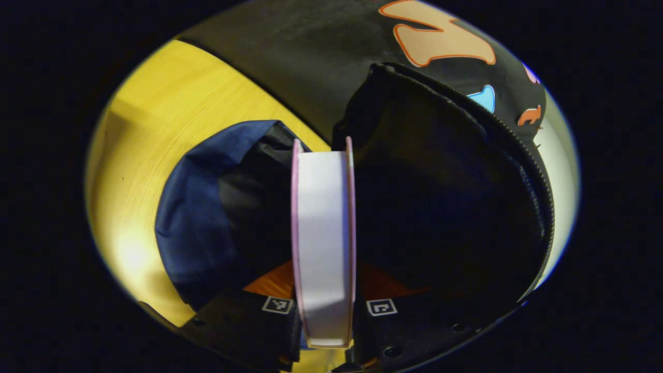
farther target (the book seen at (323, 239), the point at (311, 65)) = point at (311, 65)
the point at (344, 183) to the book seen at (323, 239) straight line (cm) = 4.3
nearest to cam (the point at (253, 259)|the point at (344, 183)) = point at (344, 183)
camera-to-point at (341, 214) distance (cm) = 10.4
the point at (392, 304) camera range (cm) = 6.2
